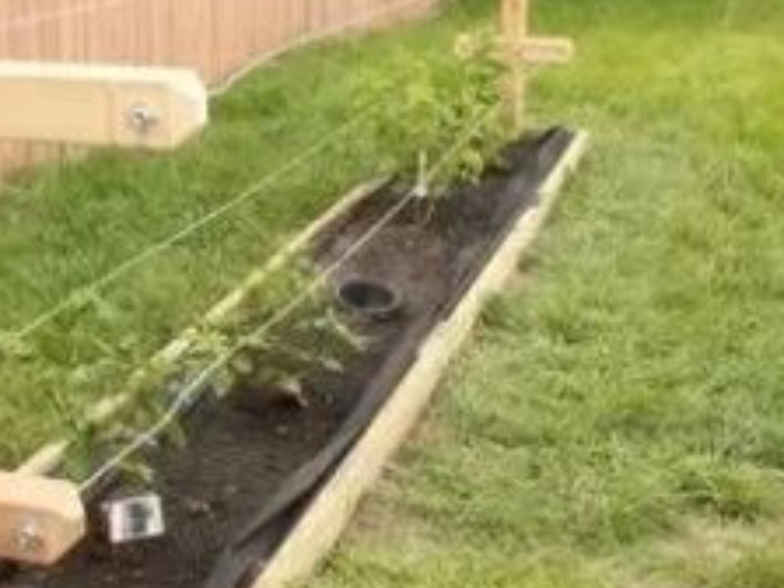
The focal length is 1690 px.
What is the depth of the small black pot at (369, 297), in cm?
541.4
